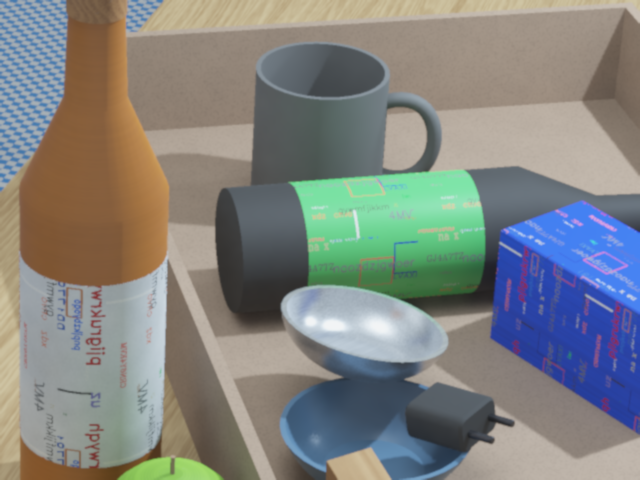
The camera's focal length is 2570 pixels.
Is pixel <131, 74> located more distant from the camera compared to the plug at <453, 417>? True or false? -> True
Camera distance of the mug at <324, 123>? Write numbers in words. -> One hundred sixty-two centimetres
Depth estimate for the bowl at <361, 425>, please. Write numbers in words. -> One hundred forty-five centimetres
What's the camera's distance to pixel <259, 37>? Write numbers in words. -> One hundred seventy-six centimetres
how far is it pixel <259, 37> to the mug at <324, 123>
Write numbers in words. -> Sixteen centimetres
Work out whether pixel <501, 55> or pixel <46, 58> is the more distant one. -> Pixel <46, 58>
